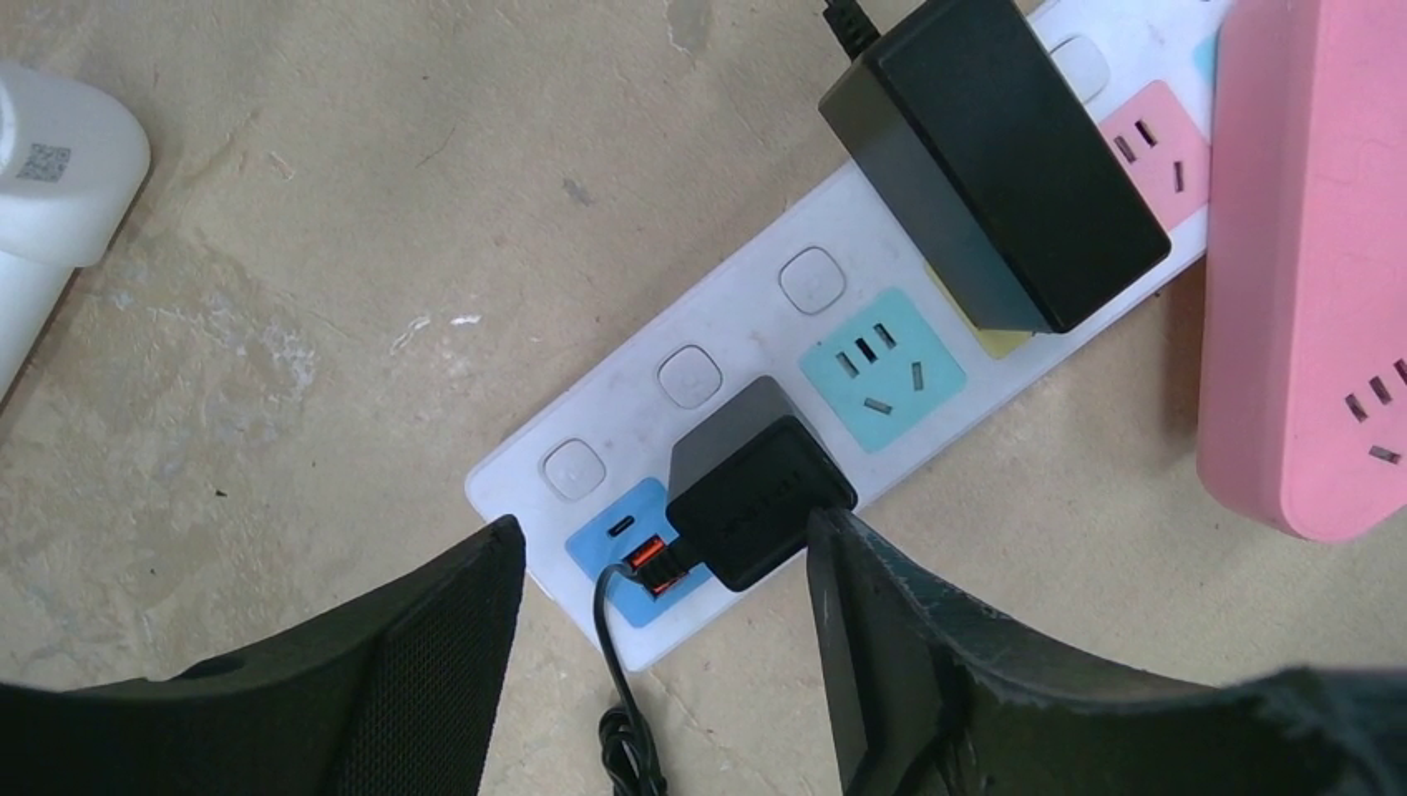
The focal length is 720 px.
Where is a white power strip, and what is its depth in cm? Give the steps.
Position in the image: (583, 456)
Edge pixels: (752, 241), (920, 465)
Span in pixels = √((920 - 752)² + (465 - 241)²) = 280 px
Actual span ≈ 7.7 cm
Distance from the camera = focal length · actual span / span in pixels = 720 · 7.7 / 280 = 19.8 cm
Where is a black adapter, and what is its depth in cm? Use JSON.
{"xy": [954, 115], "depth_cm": 13.9}
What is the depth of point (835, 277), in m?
0.19
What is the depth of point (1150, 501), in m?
0.23
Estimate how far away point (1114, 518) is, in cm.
22.8
